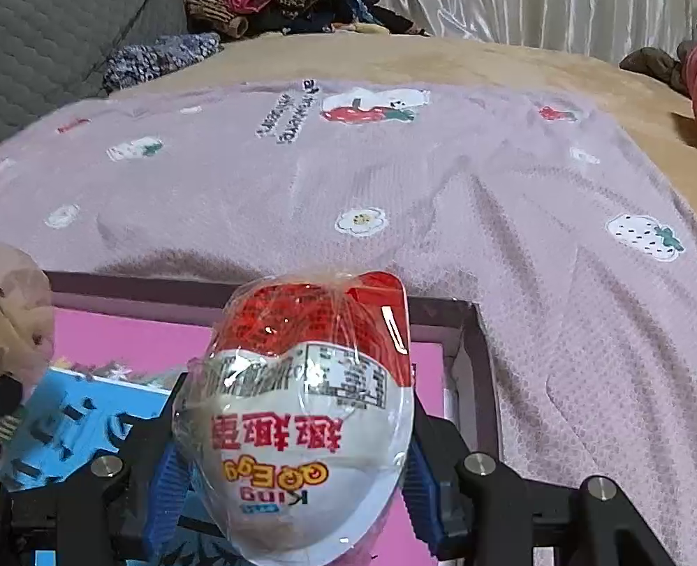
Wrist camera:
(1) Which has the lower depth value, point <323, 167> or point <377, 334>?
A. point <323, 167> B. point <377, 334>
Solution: B
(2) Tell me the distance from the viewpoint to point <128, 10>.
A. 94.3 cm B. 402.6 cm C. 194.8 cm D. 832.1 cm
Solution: A
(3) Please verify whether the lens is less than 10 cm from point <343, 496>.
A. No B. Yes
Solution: B
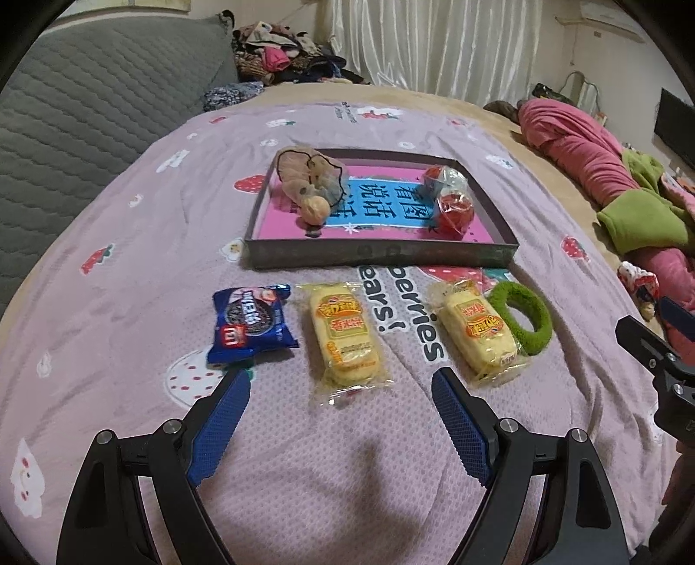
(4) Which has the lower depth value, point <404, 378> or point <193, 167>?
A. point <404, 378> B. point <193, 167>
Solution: A
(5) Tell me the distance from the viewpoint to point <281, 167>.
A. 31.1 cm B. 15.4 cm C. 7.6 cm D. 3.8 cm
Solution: A
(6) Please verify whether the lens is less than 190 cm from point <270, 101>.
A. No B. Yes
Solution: B
